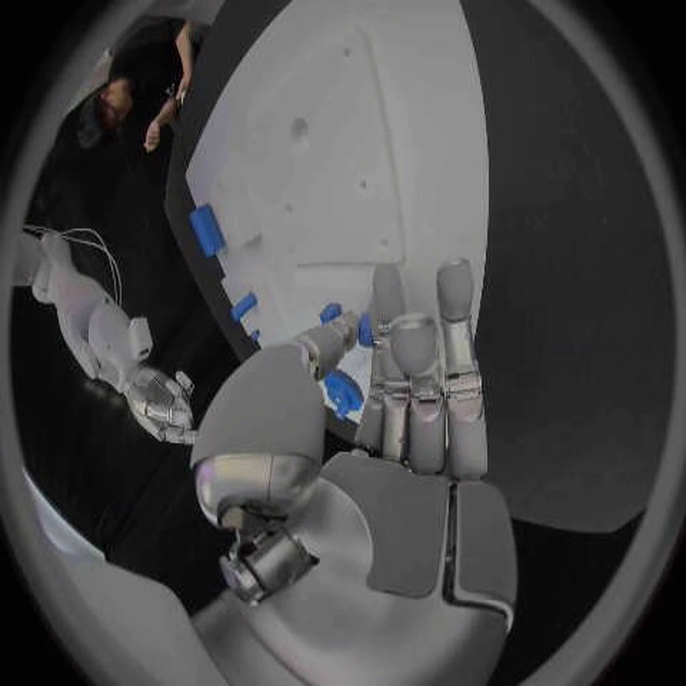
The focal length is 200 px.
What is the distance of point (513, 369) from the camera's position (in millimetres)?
121

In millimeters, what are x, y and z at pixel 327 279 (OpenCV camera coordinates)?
(-16, -45, 170)

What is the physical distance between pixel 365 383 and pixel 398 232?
6.27 inches

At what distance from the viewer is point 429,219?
101 millimetres

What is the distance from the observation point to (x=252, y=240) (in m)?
0.208

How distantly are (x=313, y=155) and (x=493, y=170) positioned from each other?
108mm

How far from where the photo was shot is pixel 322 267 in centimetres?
16.7

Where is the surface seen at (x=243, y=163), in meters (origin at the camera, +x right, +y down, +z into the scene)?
(-0.099, -0.139, 0.144)

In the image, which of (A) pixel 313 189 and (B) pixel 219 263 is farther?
(B) pixel 219 263

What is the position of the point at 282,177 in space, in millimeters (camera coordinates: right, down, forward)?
(-51, -106, 132)

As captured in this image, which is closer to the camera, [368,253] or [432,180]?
[432,180]

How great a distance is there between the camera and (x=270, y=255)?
0.200 meters

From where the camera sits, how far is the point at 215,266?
1.082 ft

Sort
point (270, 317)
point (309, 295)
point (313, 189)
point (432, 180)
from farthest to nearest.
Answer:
point (270, 317) > point (309, 295) > point (313, 189) > point (432, 180)

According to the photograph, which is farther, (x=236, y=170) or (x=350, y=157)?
(x=236, y=170)

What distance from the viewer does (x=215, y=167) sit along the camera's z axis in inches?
6.68

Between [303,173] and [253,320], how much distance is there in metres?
0.255

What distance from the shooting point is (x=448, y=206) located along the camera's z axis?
90 mm

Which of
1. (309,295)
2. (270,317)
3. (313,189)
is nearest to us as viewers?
(313,189)

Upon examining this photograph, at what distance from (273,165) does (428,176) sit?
0.120 meters

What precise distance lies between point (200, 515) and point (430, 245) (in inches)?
41.01

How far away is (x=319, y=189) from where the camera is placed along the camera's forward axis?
120 mm

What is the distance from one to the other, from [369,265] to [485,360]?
0.112 metres
